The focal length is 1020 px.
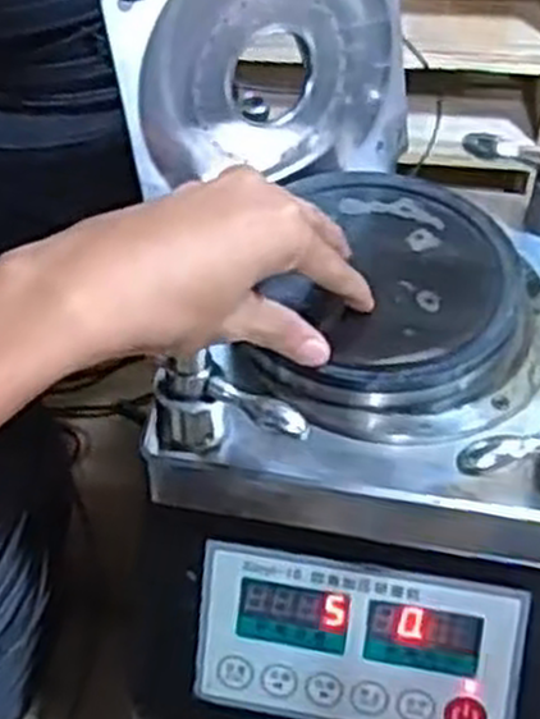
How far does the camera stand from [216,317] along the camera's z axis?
0.406 m

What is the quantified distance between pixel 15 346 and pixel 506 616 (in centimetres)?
27.7

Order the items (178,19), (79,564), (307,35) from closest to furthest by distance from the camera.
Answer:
(178,19) < (307,35) < (79,564)

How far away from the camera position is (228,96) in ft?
1.725

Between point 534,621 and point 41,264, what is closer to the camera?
point 41,264

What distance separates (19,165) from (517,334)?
41.1 centimetres

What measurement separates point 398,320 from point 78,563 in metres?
0.293

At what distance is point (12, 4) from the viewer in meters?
0.648

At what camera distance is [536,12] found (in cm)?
98.6

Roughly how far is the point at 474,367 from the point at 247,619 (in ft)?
0.543

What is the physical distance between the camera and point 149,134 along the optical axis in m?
0.507

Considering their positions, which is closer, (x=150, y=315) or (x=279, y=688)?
(x=150, y=315)

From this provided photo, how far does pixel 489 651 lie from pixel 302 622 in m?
0.088

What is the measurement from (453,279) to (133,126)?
0.176 m

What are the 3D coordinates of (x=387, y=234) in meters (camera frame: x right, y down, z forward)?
(0.060, -0.066, 0.532)

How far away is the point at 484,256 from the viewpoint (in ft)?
1.703

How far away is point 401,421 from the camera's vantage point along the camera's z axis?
0.492m

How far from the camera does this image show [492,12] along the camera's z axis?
1000 millimetres

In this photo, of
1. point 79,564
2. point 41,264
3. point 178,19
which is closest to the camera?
point 41,264

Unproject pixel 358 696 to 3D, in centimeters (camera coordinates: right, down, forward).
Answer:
(4.2, 16.2, 52.3)

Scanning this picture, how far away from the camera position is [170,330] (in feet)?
1.285

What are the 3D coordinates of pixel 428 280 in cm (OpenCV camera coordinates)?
(7.7, -4.0, 50.9)
